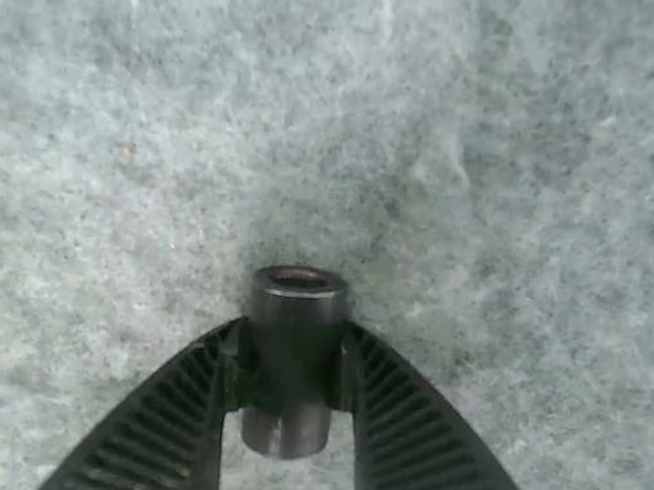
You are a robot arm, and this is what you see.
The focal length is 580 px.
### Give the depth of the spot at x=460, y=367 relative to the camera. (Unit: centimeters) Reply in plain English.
The camera is 13.1 cm from the spot at x=460, y=367.

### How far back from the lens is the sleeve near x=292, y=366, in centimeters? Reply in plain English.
It's about 11.3 cm away.

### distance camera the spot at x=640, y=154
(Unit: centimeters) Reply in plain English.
The camera is 12.1 cm from the spot at x=640, y=154.

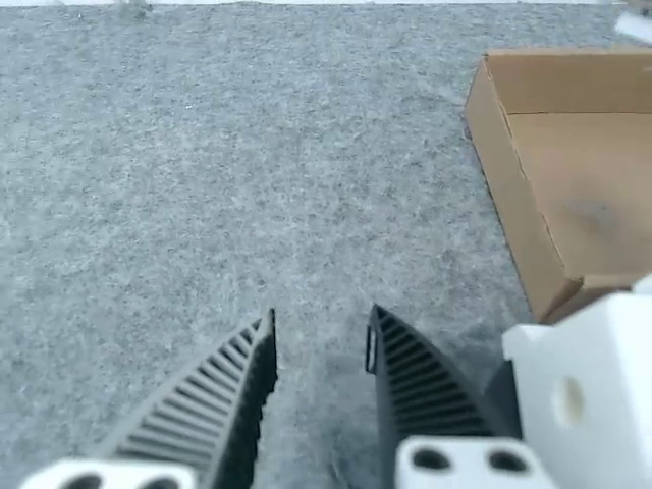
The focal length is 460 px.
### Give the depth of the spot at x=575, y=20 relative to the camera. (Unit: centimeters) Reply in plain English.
The camera is 31.1 cm from the spot at x=575, y=20.

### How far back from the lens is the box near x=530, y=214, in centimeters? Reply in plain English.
It's about 19.5 cm away.

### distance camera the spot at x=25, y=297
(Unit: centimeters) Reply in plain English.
The camera is 20.1 cm from the spot at x=25, y=297.

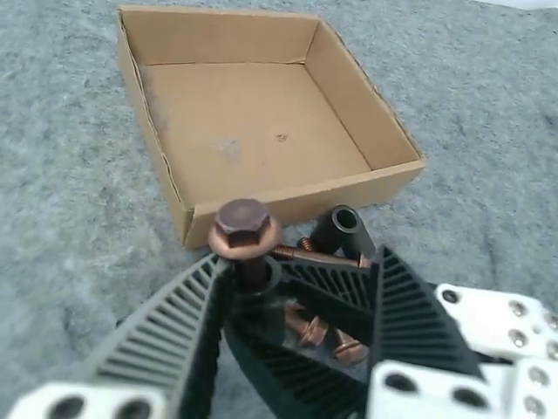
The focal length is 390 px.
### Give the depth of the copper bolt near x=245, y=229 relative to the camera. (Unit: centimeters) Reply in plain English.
The camera is 11.1 cm from the copper bolt near x=245, y=229.

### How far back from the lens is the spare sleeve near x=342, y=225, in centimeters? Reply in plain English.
It's about 23.0 cm away.

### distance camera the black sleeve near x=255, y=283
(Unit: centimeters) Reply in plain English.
The camera is 12.4 cm from the black sleeve near x=255, y=283.

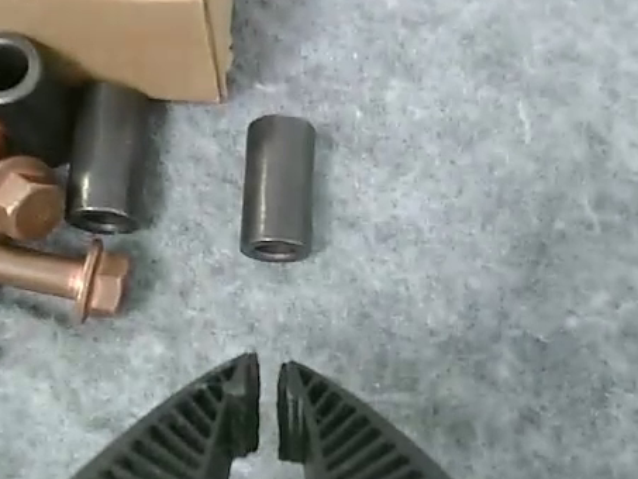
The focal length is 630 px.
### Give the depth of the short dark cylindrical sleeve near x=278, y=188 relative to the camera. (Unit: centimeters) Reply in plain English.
The camera is 16.1 cm from the short dark cylindrical sleeve near x=278, y=188.

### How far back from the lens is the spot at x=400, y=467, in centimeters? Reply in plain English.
It's about 9.6 cm away.

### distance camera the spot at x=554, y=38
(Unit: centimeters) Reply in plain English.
The camera is 19.8 cm from the spot at x=554, y=38.

